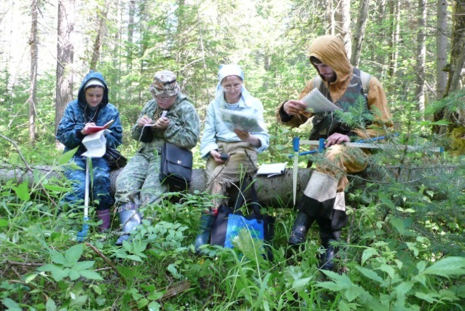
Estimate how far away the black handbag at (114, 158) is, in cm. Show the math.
Opposite edges: (106, 147), (125, 165)
Physical span ≈ 29.5 cm
Span in the image = √((125 - 106)² + (165 - 147)²) = 26 px
Focal length ≈ 420 px
Distance = focal length × physical span / span in the image = 420 × 29.5 / 26 = 476.5 cm
